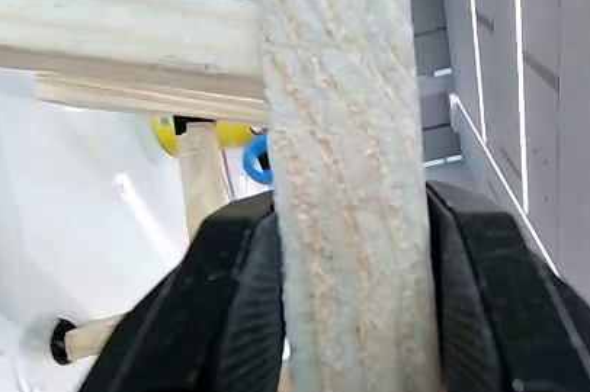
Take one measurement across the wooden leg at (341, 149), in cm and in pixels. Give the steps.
True span ≈ 2.5 cm
Edges: (271, 155), (420, 144)
Apparent span = √((420 − 271)² + (155 − 144)²) = 149 px
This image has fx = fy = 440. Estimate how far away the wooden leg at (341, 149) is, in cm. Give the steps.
Depth = focal length × true span / apparent span = 440 × 2.5 / 149 = 7.4 cm
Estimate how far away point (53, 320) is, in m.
0.28
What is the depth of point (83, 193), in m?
0.34
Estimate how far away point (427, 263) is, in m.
0.07
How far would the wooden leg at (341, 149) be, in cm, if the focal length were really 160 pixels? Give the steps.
Depth = focal length × true span / apparent span = 160 × 2.5 / 149 = 2.7 cm
